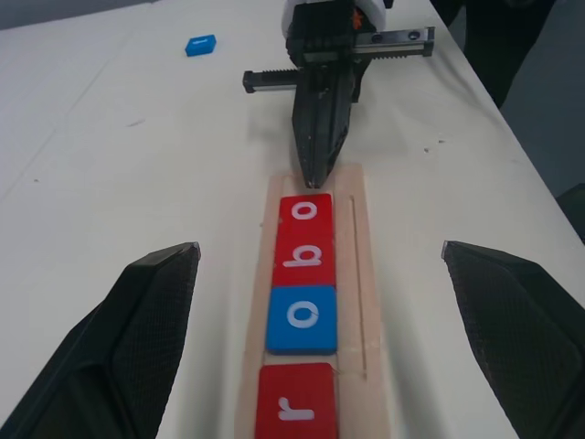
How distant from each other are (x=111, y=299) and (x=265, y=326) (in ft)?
0.351

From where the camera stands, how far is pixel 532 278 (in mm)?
72

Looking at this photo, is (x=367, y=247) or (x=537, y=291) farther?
(x=367, y=247)

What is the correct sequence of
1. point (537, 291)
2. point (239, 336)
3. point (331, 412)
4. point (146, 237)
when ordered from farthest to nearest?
point (146, 237) > point (239, 336) > point (331, 412) > point (537, 291)

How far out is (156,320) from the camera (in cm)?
7.3

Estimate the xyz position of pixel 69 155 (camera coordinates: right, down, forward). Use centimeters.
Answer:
(-20.1, -6.0, 31.8)

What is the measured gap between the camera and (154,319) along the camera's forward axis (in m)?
0.071

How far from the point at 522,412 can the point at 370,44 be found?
19.2 cm

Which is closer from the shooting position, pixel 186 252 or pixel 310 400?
pixel 186 252

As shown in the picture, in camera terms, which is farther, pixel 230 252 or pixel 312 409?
pixel 230 252

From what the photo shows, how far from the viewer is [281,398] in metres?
0.140

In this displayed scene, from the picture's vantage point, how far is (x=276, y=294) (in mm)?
169

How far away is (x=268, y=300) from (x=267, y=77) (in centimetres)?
14.8

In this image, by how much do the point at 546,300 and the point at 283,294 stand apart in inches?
4.57

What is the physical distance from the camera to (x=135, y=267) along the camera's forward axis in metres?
0.078

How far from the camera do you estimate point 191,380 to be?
16.7cm

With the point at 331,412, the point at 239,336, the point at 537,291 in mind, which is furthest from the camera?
the point at 239,336

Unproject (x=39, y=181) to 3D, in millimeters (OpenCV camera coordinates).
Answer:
(-216, -35, 301)

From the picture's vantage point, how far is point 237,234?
22.0cm

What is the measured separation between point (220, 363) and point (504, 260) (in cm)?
13.4

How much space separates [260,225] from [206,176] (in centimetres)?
7.2

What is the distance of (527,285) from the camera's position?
70 millimetres

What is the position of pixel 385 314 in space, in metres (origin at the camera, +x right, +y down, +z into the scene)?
(0.043, 0.044, 0.172)
